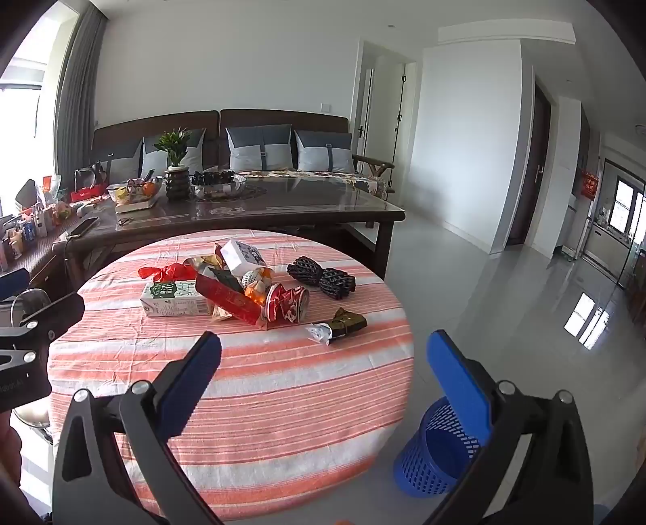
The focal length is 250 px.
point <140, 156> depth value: 157cm
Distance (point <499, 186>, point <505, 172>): 16cm
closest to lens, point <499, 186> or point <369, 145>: point <499, 186>
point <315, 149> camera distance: 210cm
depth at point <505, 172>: 173cm
